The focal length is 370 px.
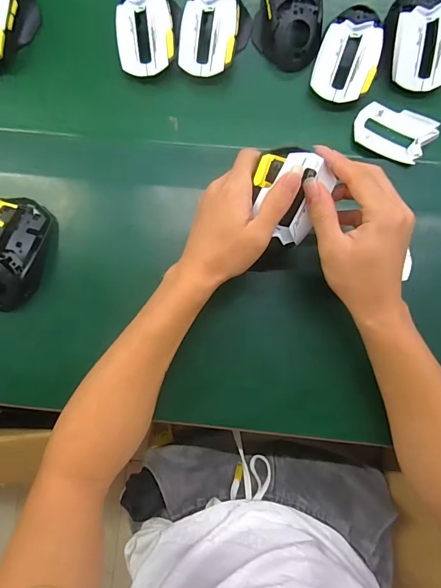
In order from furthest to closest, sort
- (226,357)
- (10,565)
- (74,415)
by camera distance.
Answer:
(226,357) > (74,415) > (10,565)

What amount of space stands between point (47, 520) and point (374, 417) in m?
0.307

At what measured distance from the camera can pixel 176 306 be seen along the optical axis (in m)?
0.330

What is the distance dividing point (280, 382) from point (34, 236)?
0.301 m

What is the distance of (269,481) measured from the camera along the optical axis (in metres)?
0.477

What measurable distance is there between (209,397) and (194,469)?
14.7 cm

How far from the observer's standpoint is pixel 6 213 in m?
0.386

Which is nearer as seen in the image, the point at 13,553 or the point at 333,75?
the point at 13,553

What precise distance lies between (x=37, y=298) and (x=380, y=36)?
1.505ft

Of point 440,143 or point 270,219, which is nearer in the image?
point 270,219

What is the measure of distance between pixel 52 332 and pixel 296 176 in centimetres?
29.8

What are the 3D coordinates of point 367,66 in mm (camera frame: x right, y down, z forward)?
(153, -237, 399)

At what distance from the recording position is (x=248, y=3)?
0.433m

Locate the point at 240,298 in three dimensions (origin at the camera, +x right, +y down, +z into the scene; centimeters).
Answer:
(2.1, 0.5, 40.3)

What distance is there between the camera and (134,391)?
33.9 cm

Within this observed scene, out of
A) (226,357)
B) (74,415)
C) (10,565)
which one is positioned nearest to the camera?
(10,565)

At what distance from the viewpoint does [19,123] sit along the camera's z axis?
1.368 ft

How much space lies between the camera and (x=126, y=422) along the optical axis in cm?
34.2

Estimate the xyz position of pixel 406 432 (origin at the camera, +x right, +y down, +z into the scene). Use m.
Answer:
(0.171, 0.128, 0.352)

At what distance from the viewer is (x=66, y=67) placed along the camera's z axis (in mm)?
424

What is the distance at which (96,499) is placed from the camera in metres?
0.320

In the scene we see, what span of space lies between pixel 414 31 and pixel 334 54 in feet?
0.275

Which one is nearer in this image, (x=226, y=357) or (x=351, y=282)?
(x=351, y=282)
